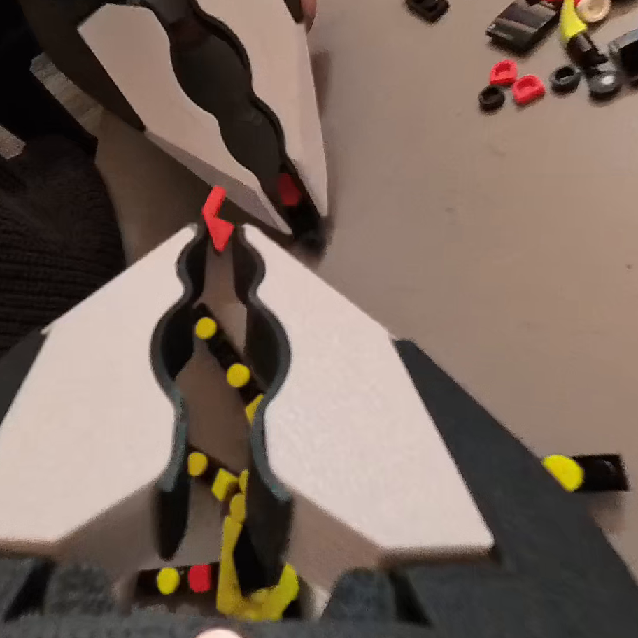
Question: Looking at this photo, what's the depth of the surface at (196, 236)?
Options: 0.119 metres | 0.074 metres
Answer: 0.119 metres

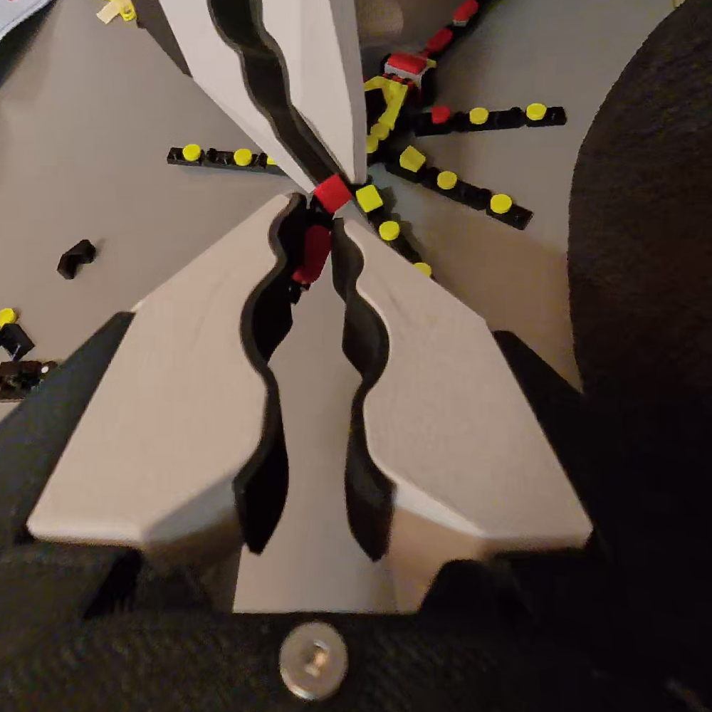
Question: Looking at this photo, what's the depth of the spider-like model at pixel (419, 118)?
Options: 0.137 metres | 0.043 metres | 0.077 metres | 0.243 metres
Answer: 0.243 metres

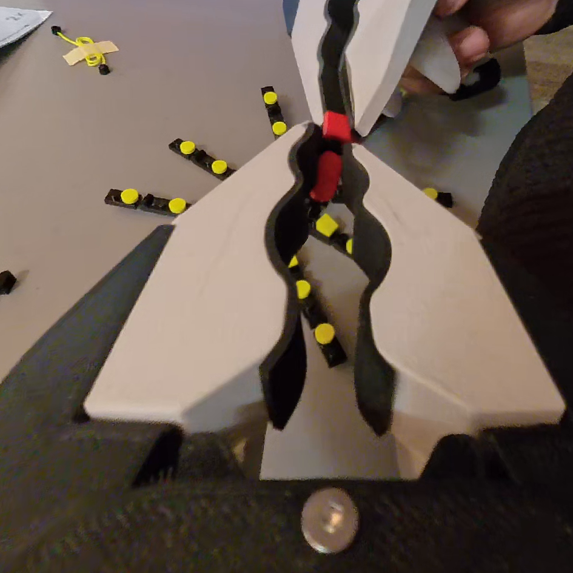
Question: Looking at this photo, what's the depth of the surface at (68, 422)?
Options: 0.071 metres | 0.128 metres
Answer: 0.071 metres

